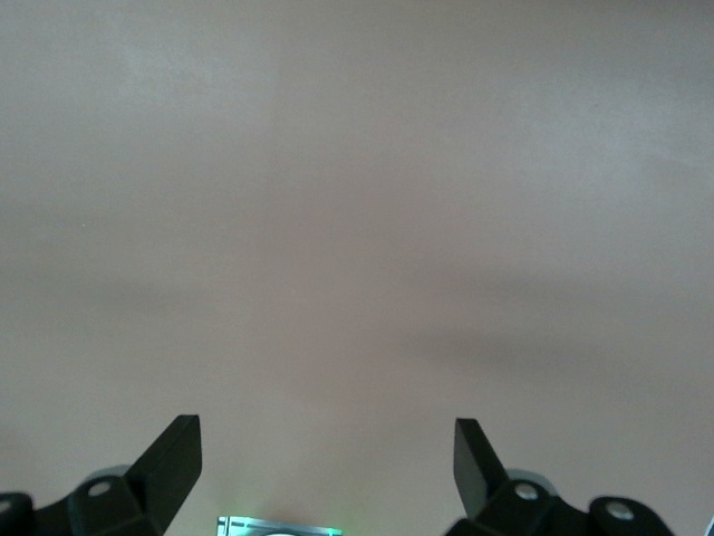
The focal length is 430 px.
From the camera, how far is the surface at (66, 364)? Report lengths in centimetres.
It's roughly 59.3 cm from the lens.
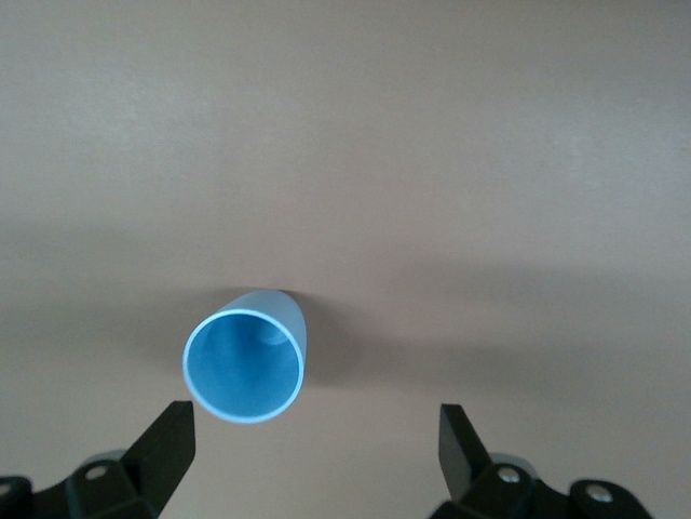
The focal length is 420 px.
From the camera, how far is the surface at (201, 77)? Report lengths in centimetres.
It's roughly 33.5 cm from the lens.
